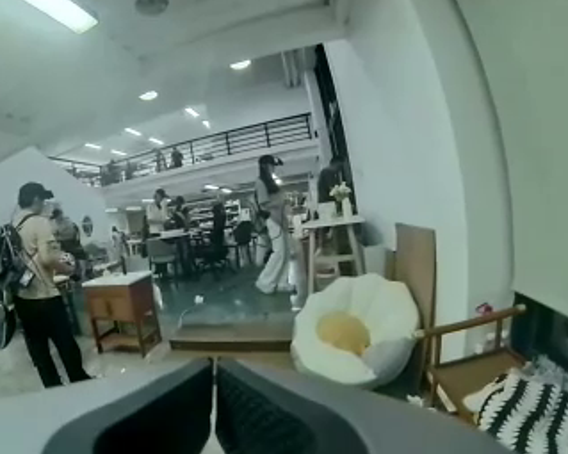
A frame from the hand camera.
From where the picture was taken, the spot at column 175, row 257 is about 3.75 m away.
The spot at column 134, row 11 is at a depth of 1.52 m.
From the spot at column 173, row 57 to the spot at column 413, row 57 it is 2.08 m.
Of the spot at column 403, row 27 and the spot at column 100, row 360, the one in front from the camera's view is the spot at column 403, row 27.
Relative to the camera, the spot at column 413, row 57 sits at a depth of 1.21 m.
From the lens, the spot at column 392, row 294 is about 1.79 m away.
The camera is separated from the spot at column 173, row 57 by 2.16 m.
